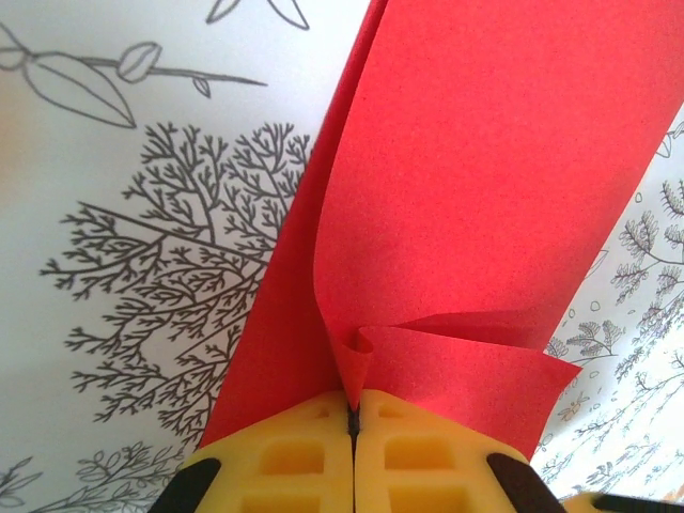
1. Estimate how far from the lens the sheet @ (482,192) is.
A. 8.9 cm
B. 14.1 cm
A
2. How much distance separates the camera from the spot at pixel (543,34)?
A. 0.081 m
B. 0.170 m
A
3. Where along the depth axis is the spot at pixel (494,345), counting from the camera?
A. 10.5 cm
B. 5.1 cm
A
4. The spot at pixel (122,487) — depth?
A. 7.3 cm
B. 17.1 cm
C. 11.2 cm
A
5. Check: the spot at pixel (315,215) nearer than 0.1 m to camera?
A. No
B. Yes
B
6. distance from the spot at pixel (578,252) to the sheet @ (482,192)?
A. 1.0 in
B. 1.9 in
B
